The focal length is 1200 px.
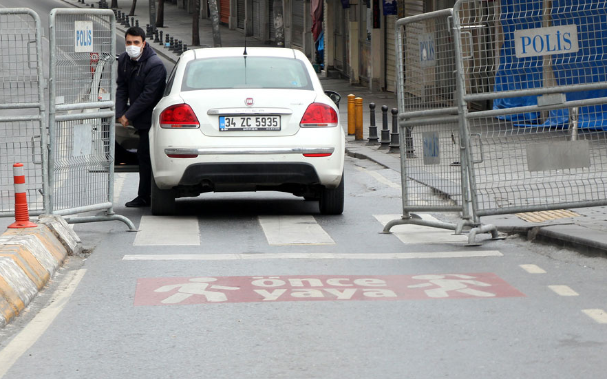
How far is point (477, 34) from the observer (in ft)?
33.3

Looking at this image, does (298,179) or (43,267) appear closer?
(43,267)

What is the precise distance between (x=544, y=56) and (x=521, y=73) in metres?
0.27

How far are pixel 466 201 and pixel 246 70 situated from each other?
2728 millimetres

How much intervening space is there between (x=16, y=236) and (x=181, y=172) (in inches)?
91.8

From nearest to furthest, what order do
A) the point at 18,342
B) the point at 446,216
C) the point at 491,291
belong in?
1. the point at 18,342
2. the point at 491,291
3. the point at 446,216

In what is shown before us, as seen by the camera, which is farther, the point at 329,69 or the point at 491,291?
the point at 329,69

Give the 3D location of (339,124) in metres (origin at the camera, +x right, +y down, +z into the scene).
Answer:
(0.34, -0.61, 11.45)

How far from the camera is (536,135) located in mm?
9886

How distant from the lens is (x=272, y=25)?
50.8 meters

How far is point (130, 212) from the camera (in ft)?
41.0

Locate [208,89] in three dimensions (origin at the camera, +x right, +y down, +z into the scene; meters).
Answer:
(-0.89, -0.94, 11.34)

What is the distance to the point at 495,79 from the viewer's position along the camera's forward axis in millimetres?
10039

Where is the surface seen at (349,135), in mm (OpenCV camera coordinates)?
(905, -1048, 23537)

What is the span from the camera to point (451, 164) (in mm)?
10432

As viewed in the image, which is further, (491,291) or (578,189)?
(578,189)

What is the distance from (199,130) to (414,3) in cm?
2100

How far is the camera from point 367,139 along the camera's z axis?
22.7m

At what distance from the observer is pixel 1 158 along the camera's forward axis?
33.4ft

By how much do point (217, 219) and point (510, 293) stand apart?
4.63 metres

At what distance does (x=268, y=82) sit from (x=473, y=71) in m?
2.26

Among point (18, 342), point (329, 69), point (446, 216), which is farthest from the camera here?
point (329, 69)

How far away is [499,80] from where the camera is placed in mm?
10064
